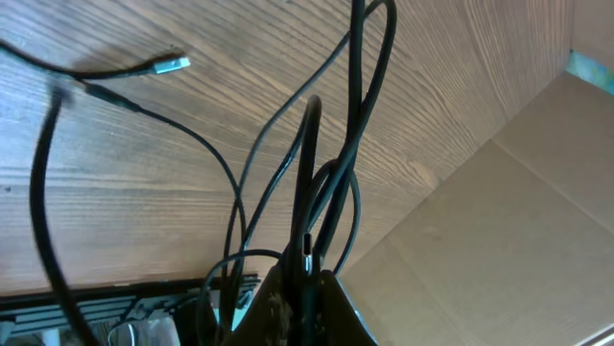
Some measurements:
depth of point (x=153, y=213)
about 15.0 in
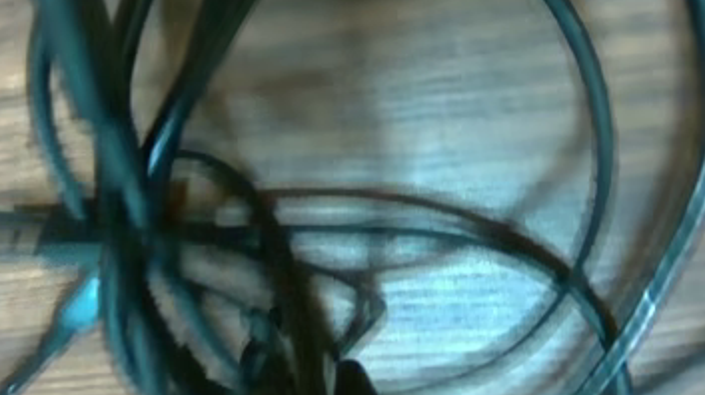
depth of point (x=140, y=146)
about 5.1 in
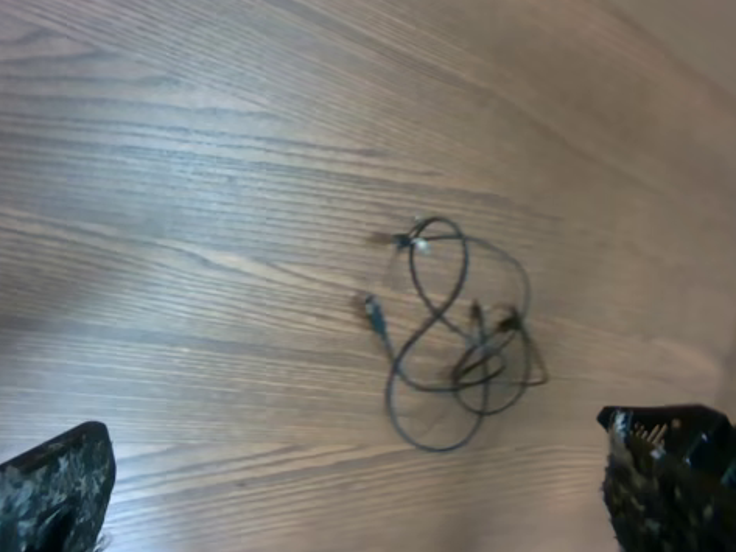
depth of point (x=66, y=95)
about 13.4 in
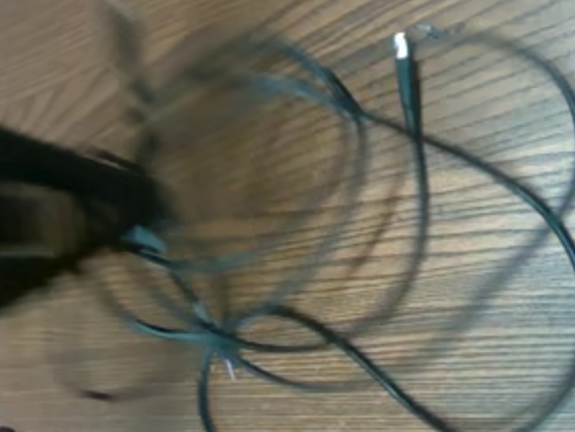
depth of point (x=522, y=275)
about 12.6 in
